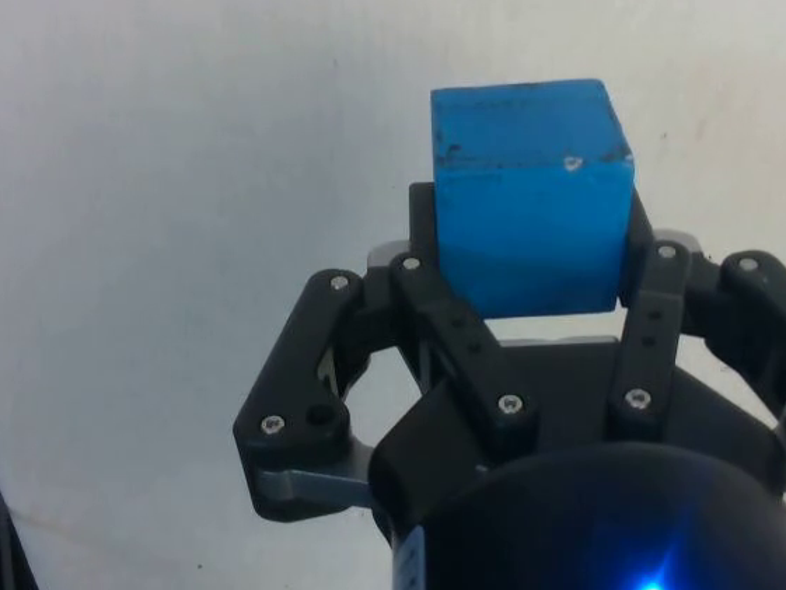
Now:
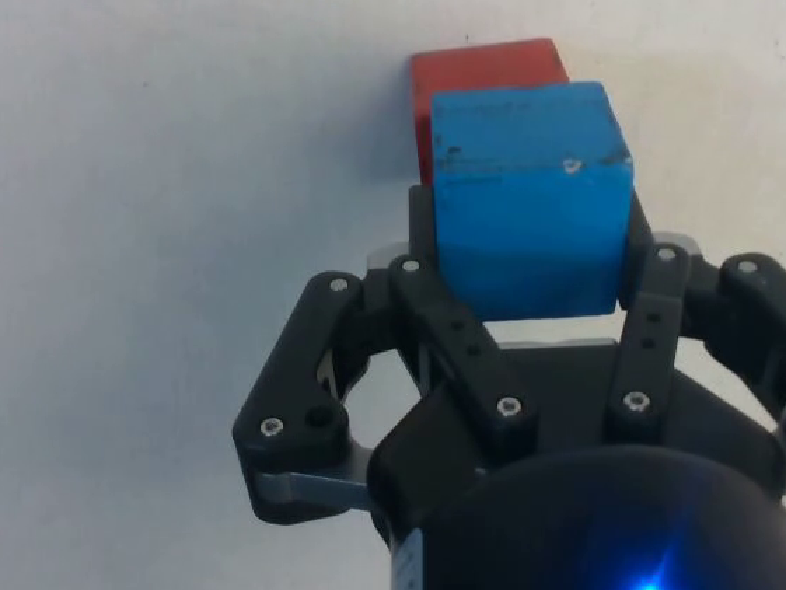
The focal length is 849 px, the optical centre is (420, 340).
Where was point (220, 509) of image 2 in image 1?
[227, 254]
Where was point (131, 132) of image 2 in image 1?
out of view
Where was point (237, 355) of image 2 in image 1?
[248, 57]
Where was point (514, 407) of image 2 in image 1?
moved
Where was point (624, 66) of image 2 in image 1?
out of view
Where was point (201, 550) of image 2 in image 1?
[206, 305]
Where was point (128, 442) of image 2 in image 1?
[137, 164]
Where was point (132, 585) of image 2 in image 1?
[137, 347]
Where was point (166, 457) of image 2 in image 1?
[174, 186]
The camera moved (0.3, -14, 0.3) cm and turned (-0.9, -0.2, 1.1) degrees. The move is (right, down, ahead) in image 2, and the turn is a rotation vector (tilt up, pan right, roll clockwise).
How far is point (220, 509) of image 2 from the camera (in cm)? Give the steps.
Match in image 1: (227, 254)
Lens distortion: small
Corrected for the turn = (227, 254) rotated by (0.9, 0.2, -1.1) degrees = (228, 244)
Parallax in y = 244 - 509 = -265 px
Pixels from centre = 244 - 340 = -96 px
Depth = (focal length * move down - pixels from centre * move ahead) / parallax = (849 * (-14) - (-96) * 0.3) / (-265) = (-11886 - (-28.8)) / (-265) = -11857.2 / (-265) = 44.7 cm
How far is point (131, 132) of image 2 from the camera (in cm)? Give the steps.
Match in image 1: out of view, so can't triangulate
Depth: about 31.8 cm
